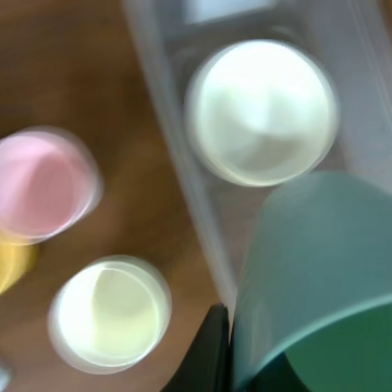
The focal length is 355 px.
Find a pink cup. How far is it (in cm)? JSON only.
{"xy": [34, 184], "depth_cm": 26.7}
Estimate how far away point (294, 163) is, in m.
0.31
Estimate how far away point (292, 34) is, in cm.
37.5
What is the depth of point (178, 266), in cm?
34.8
